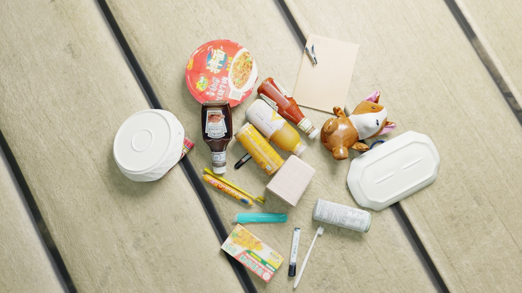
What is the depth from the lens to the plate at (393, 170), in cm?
100.5
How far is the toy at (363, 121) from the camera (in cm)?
98.9
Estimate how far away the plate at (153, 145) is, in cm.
98.9
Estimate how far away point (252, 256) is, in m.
0.99
